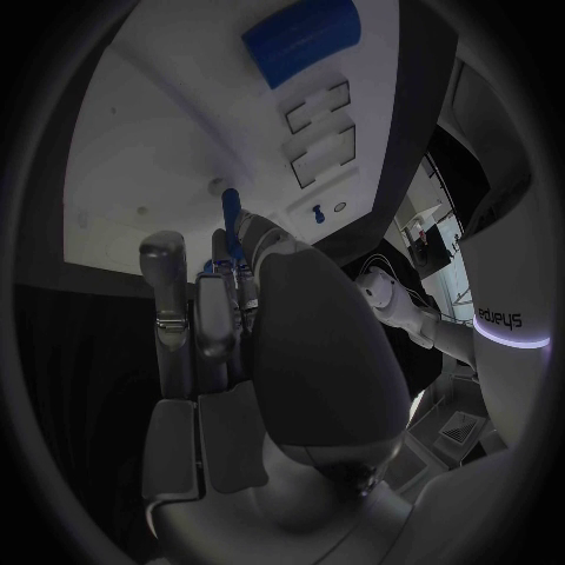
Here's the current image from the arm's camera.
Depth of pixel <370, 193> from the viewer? 245 mm
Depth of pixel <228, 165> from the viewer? 114 mm
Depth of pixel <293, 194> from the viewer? 193 mm
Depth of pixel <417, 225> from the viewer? 1265 mm
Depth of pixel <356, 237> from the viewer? 428 mm
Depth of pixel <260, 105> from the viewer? 90 mm
